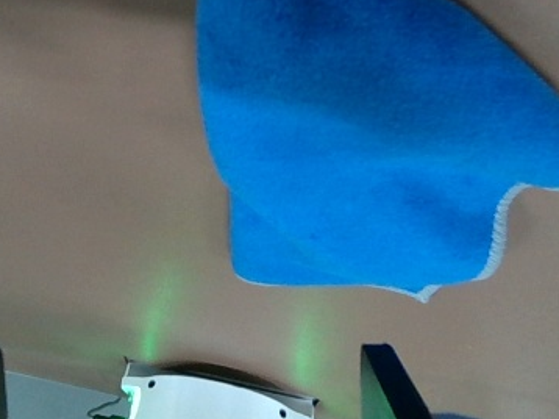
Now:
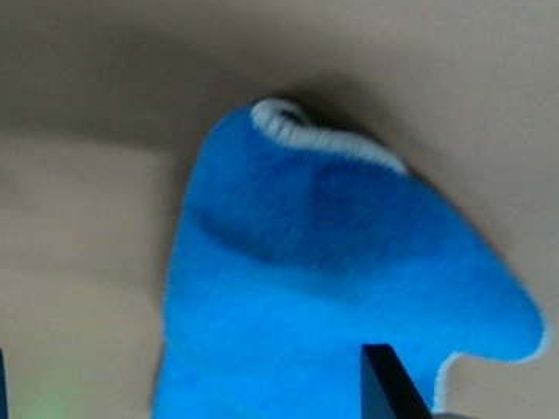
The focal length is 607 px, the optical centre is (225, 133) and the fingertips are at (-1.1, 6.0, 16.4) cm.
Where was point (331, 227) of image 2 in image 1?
[328, 33]
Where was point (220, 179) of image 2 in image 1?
out of view
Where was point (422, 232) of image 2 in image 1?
[430, 36]
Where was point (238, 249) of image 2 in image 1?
[243, 62]
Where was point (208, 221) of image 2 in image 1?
[213, 36]
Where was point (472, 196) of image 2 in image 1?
[509, 13]
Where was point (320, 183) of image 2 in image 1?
out of view
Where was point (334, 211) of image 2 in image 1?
[331, 17]
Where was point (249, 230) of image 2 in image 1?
[247, 40]
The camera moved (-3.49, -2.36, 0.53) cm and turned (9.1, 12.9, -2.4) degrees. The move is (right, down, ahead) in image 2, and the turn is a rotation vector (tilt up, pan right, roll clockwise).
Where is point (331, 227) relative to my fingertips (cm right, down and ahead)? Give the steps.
Match in image 1: (328, 33)
Lens distortion: small
Corrected for the turn = (328, 33) rotated by (-9.1, -12.9, 2.4) degrees = (192, 133)
Disparity in x = 192 − 331 = -139 px
Pixels from centre = 192 − 225 = -33 px
Depth = (focal length × move right − pixels from centre × move ahead) ÷ disparity = (607 × (-3.49) − (-33) × 0.53) ÷ (-139) = (-2118.43 − (-17.49)) ÷ (-139) = -2100.94 ÷ (-139) = 15.1 cm
Right of the camera = (x − centre x) × depth ÷ focal length = (331 − 225) × 15.1 ÷ 607 = 2.6 cm
Down from the camera = (y − centre y) × depth ÷ focal length = (227 − 133) × 15.1 ÷ 607 = 2.3 cm
From the fingertips = (right, down, depth) − fingertips = (2.6, 2.3, 15.1) − (-1.1, 6.0, 16.4) = (3.7, -3.7, -1.3) cm
Would the fingertips close on that exact spot? no
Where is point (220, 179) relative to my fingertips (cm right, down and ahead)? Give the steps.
Match in image 1: out of view, so can't triangulate
Estimated depth ≈ 14.7 cm
Right of the camera = (x − centre x) × depth ÷ focal length = (220 − 225) × 14.7 ÷ 607 = -0.1 cm
Down from the camera = (y − centre y) × depth ÷ focal length = (179 − 133) × 14.7 ÷ 607 = 1.1 cm
From the fingertips = (right, down, depth) − fingertips = (-0.1, 1.1, 14.7) − (-1.1, 6.0, 16.4) = (1.0, -4.9, -1.7) cm
Would the fingertips close on that exact spot? no
